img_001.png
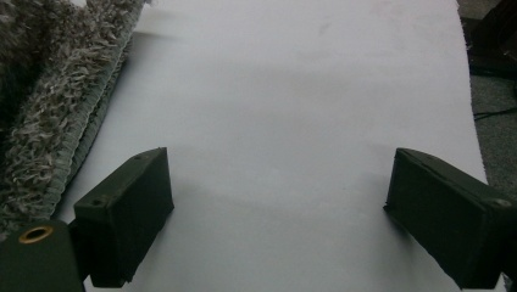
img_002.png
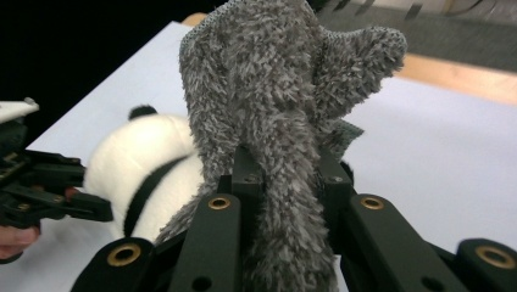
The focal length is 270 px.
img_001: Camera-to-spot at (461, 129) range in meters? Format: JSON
{"answer_m": 0.12}
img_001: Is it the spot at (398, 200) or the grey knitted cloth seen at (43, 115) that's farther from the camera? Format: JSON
{"answer": "grey knitted cloth seen at (43, 115)"}
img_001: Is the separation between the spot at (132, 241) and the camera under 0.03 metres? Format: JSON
{"answer": false}
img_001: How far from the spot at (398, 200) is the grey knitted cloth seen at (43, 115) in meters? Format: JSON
{"answer_m": 0.14}
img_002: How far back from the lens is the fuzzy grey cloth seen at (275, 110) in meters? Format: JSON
{"answer_m": 0.09}
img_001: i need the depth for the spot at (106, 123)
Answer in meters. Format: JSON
{"answer_m": 0.13}
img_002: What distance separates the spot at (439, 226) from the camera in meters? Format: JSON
{"answer_m": 0.23}
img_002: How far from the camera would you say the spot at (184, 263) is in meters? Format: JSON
{"answer_m": 0.05}
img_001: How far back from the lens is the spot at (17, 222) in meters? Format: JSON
{"answer_m": 0.10}
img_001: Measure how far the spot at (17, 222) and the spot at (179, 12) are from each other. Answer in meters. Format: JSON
{"answer_m": 0.13}
